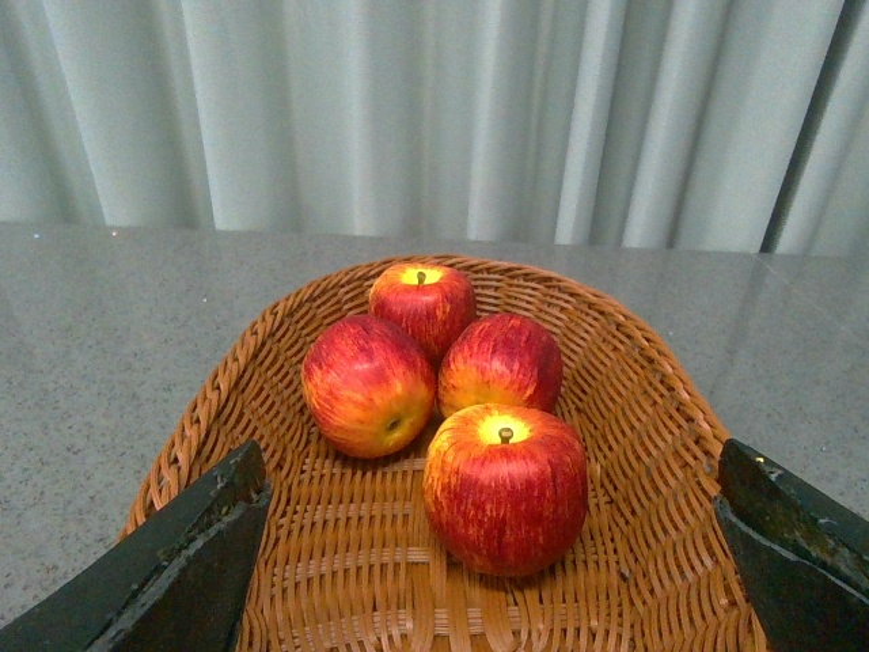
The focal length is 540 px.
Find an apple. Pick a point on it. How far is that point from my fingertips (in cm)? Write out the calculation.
Where the fingertips would meet: at (489, 432), depth: about 10.2 cm
Apple: at (370, 381), depth: about 26.4 cm
Ahead = object depth - fingertip depth = 26.4 - 10.2 = 16.2 cm
Right of the fingertips: about -4.1 cm
Down from the fingertips: about 0.4 cm
Straight-line distance = sqrt(ahead^2 + right^2 + down^2) = sqrt(16.2^2 + (-4.1)^2 + 0.4^2) = 16.7 cm
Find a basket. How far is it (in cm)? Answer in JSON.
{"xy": [355, 573], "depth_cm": 23.5}
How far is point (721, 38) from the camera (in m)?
0.538
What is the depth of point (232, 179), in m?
0.593
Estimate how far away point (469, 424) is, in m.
0.228
